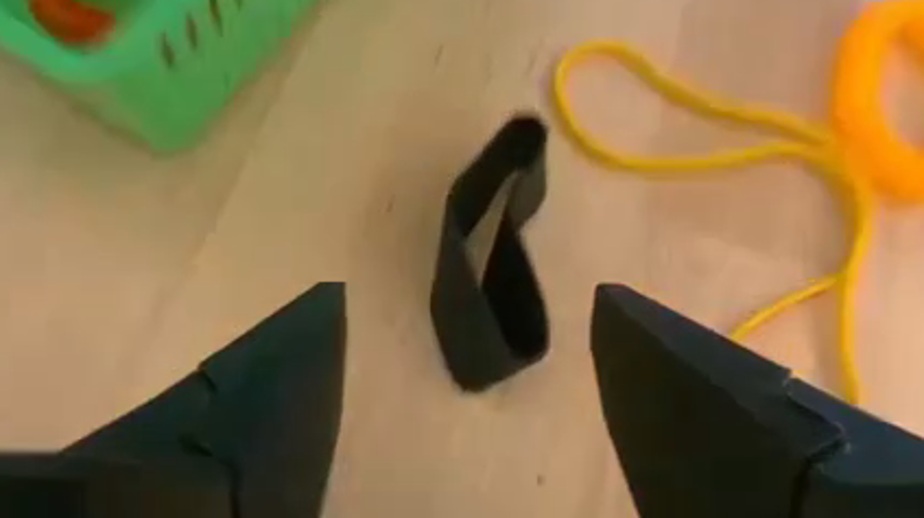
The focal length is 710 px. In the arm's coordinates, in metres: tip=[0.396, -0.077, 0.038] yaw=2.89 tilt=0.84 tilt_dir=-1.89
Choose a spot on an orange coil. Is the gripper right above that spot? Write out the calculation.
Orange coil: pixel (914, 97)
Spot straight below the gripper: (434, 384)
Gap right in the picture ≈ 0.130 m
Gap up in the picture ≈ 0.076 m
Picture right, in the arm's axes = (cos(yaw), sin(yaw)) = (cos(2.89), sin(2.89)) = (-0.969, 0.249)
Picture up, in the arm's axes = (-sin(yaw), cos(yaw)) = (-0.249, -0.969)
Move = gap right × picture right + gap up × picture up = 0.130 × (-0.969, 0.249) + 0.076 × (-0.249, -0.969) = (-0.145, -0.041) m
New position = tip + move = (0.396, -0.077) + (-0.145, -0.041) = (0.251, -0.118) m
Length of the move = √((-0.145)² + (-0.041)²) = 0.151 m
Lined up (within 0.02 m)? 0.151 ≥ 0.02, so no
